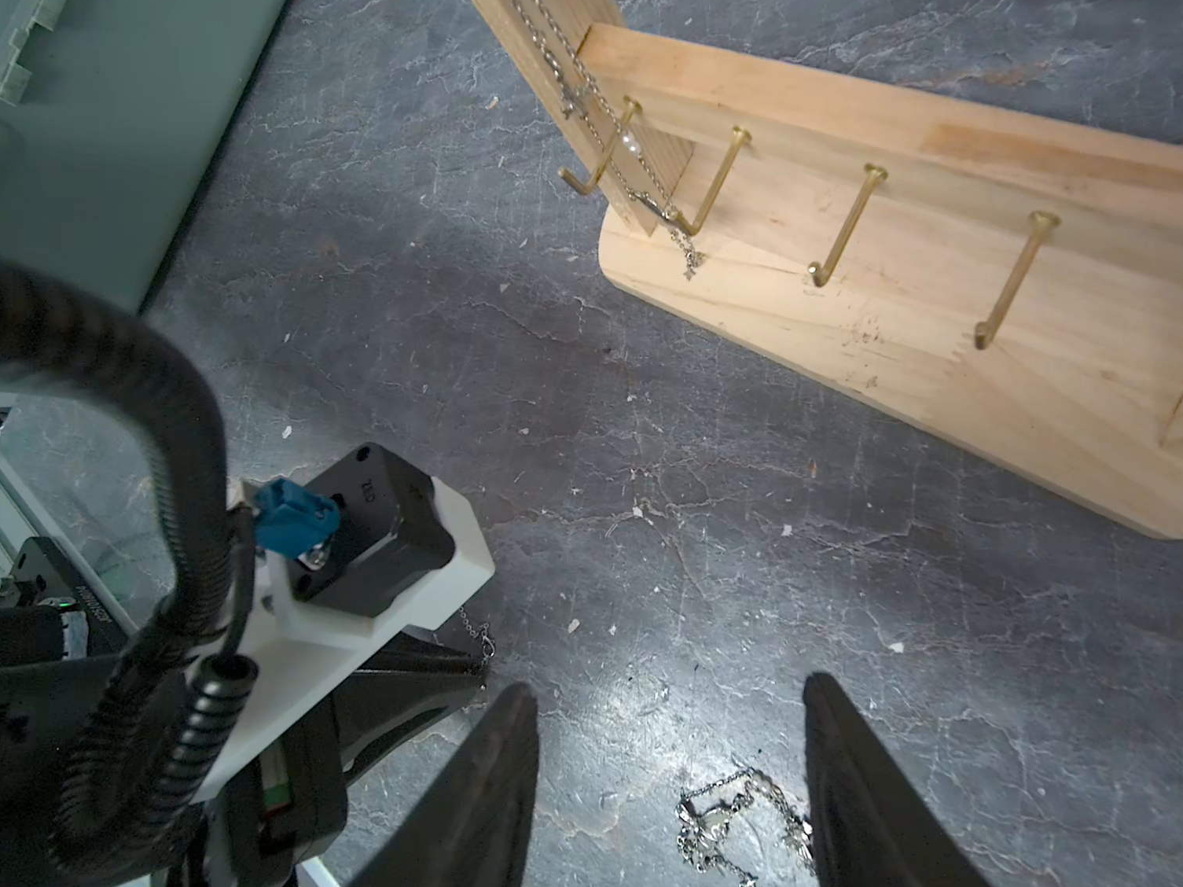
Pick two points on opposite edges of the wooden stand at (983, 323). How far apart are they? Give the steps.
Physical span: about 10.4 cm
Edge pixels: (957, 444), (1028, 115)
Span in the image = sqrt((1028 - 957)^2 + (444 - 115)^2) = 337 px
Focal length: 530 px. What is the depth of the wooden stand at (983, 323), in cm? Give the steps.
Depth = focal length * physical span / span in the image = 530 * 10.4 / 337 = 16.4 cm
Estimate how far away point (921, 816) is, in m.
0.068
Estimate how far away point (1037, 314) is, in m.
0.187
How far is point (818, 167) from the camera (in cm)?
15.1
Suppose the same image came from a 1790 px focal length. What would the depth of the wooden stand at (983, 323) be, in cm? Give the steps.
Depth = focal length * physical span / span in the image = 1790 * 10.4 / 337 = 55.2 cm
